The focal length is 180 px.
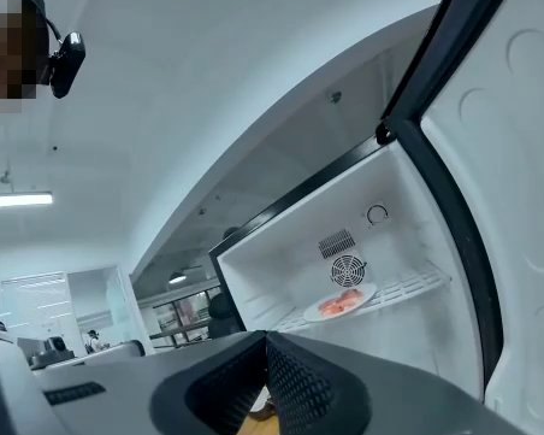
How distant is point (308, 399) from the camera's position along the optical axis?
54 mm

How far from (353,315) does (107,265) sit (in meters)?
3.565

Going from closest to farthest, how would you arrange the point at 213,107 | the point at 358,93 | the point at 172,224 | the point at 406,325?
1. the point at 406,325
2. the point at 213,107
3. the point at 172,224
4. the point at 358,93

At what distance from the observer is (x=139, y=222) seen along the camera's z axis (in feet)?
7.925

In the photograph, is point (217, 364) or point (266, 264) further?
point (266, 264)

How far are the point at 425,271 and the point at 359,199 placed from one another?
18.6 cm

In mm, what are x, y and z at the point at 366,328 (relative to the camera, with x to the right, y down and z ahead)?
(248, 278, 385)

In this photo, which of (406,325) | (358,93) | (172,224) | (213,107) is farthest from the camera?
(358,93)

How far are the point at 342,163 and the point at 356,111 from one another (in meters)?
3.305

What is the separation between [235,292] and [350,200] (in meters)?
0.297

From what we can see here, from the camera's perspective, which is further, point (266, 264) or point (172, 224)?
point (172, 224)

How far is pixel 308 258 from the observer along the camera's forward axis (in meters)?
0.480

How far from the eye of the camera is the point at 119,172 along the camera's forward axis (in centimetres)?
267.2

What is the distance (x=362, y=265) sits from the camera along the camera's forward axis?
15.67 inches

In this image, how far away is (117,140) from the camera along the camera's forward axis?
218.2 cm

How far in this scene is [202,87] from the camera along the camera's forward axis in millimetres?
1693

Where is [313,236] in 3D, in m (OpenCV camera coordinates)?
(0.110, 0.049, 0.472)

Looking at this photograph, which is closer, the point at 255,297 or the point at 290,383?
the point at 290,383

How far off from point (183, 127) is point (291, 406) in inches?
90.44

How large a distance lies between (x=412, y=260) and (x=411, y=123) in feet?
1.066

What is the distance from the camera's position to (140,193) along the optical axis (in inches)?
95.04

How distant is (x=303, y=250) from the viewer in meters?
0.487

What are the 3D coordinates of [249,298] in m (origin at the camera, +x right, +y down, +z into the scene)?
(-0.049, 0.176, 0.370)
